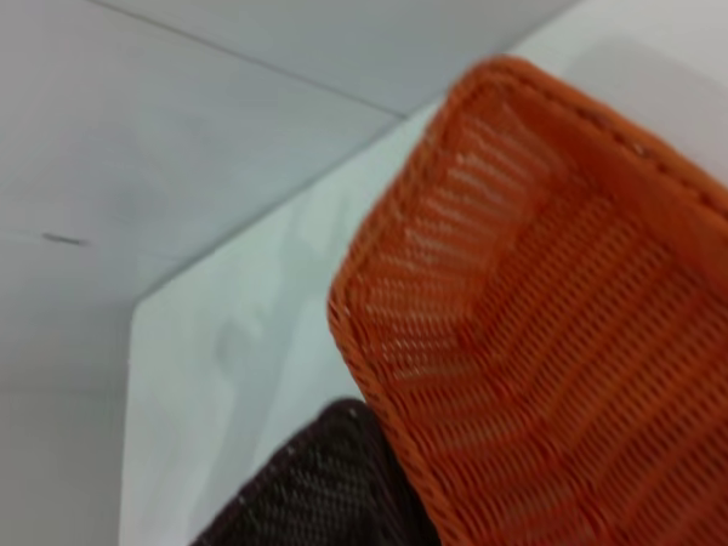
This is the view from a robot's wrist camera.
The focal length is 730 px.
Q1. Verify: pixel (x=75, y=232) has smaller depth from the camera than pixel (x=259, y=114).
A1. no

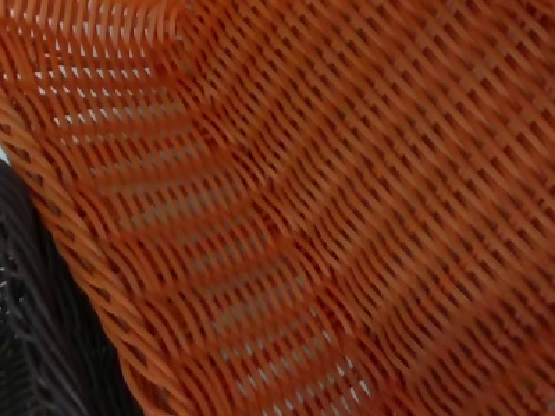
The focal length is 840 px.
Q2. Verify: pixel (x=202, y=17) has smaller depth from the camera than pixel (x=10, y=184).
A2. no

